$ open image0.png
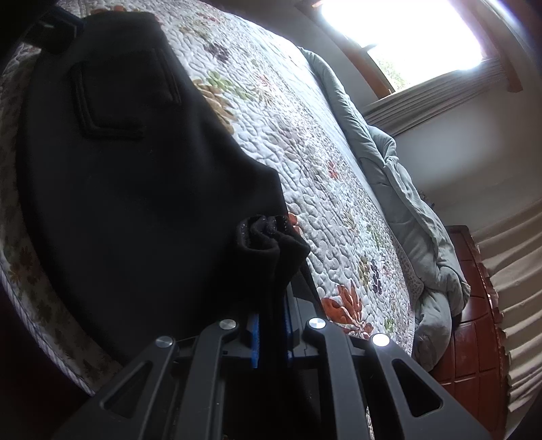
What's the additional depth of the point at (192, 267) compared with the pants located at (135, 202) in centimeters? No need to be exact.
Close to 2 cm.

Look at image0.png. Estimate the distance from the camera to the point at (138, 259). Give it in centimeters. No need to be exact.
About 11 cm.

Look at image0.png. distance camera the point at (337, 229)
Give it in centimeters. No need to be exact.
About 35 cm from the camera.

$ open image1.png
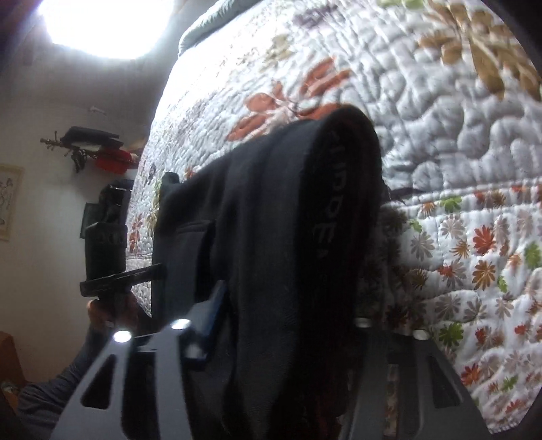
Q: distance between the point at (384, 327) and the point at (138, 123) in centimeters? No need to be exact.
That's roughly 347 cm.

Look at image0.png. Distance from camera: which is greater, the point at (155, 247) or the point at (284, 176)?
I think the point at (284, 176).

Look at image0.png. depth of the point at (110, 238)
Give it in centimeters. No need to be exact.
That's 10 cm.

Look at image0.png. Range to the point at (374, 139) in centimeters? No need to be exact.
About 111 cm from the camera.

